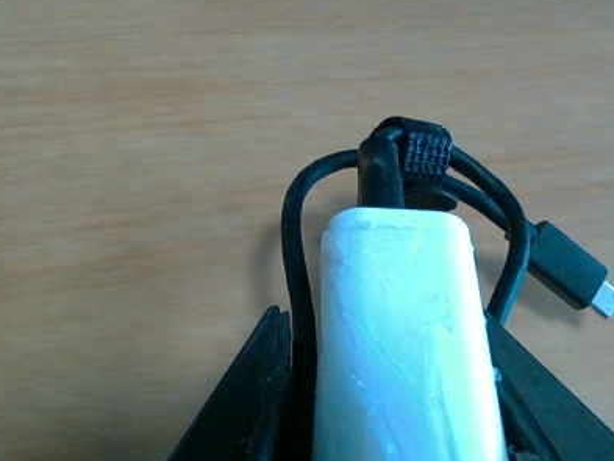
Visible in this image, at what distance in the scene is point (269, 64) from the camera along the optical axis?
219 mm

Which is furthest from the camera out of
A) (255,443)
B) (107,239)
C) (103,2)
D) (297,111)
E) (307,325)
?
(103,2)

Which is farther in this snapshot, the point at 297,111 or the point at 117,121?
the point at 297,111

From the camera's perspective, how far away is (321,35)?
24.1 centimetres

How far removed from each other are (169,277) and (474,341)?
0.087 meters

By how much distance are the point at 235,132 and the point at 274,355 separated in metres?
0.117

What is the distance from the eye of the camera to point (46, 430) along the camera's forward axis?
0.385ft

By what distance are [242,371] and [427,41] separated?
0.680 ft

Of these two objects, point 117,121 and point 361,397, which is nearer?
point 361,397

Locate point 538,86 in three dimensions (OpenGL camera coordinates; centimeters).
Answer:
(9.2, 5.7, -24.6)

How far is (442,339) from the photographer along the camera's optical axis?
2.97 inches

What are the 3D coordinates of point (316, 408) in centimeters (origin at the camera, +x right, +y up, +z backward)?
(0.1, -2.1, -7.6)

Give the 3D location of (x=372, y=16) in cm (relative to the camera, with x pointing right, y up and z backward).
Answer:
(2.8, 9.1, -26.2)

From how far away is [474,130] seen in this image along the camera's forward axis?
0.215 meters

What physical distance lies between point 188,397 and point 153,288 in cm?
2.8

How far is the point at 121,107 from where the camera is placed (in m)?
0.186

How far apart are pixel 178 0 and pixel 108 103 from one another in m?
0.075

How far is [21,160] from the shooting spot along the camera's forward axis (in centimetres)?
16.2

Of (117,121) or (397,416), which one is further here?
(117,121)

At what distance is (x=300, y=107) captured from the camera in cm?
20.5

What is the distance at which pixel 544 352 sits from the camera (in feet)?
0.498

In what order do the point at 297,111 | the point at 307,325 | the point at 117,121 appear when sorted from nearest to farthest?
the point at 307,325, the point at 117,121, the point at 297,111

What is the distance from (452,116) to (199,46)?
93 millimetres
